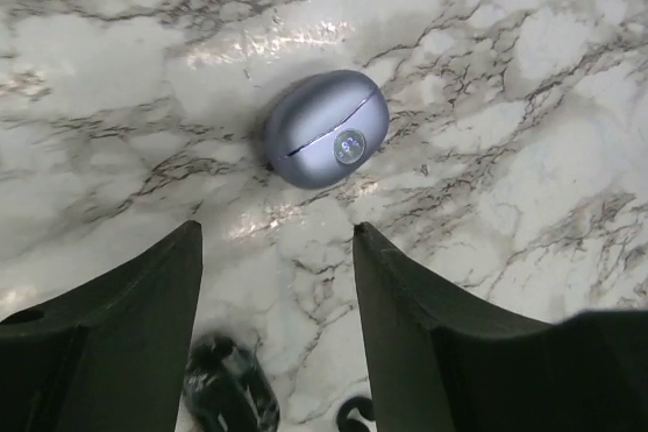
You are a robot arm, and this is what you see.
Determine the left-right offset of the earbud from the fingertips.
right by 3.9cm
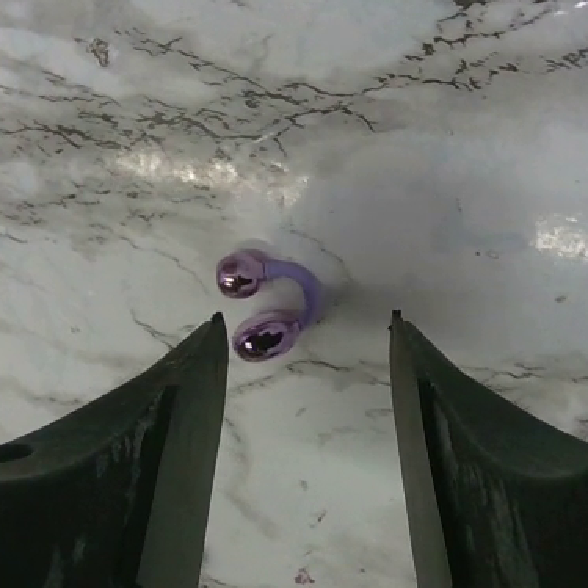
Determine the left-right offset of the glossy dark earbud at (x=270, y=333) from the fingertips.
left by 1.0cm
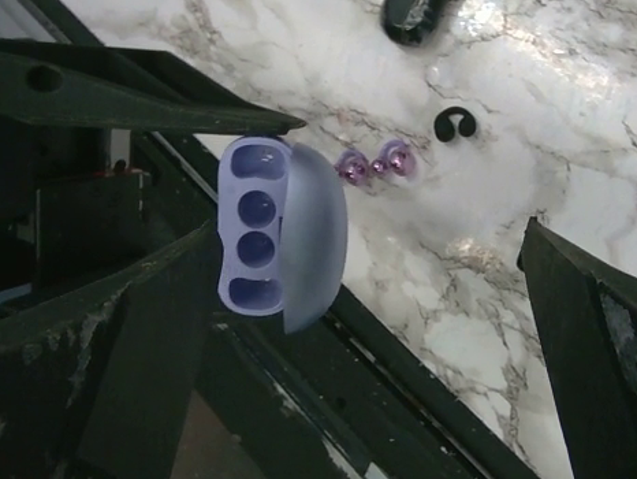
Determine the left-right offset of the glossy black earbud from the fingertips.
right by 4.1cm
